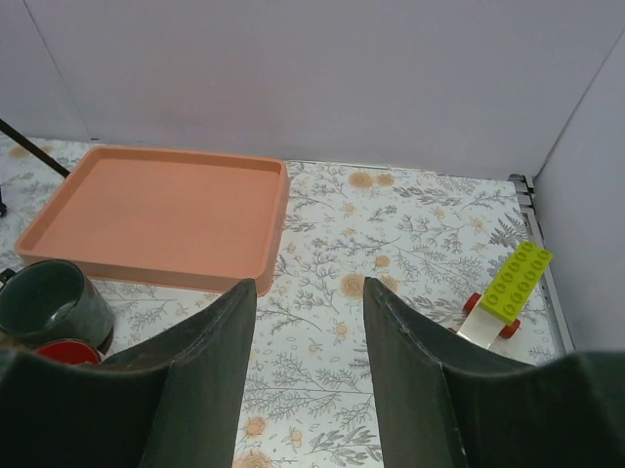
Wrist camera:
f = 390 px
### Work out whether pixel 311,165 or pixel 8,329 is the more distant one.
Pixel 311,165

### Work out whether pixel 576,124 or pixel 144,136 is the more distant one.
Pixel 144,136

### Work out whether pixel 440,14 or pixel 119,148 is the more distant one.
Pixel 119,148

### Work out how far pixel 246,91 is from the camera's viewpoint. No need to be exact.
59 centimetres

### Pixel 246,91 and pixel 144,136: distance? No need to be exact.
22 centimetres

